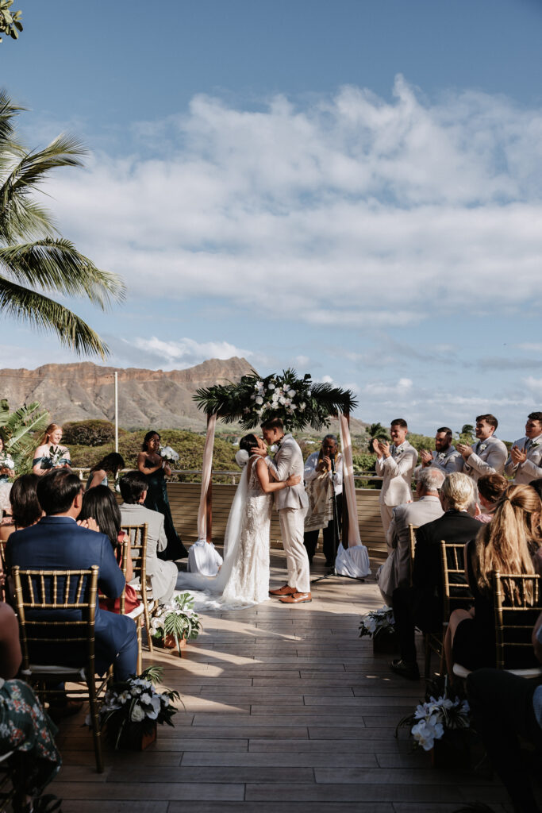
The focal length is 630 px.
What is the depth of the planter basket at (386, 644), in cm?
467.6
